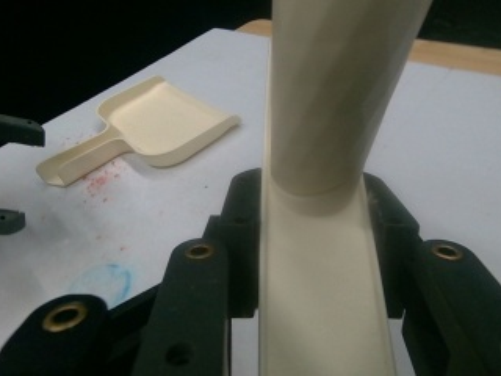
What is the true length of the handle, not its size in pixels? [centimeters]
8.9 centimeters

Need depth of the handle from the camera. [centimeters]
32.8 centimeters

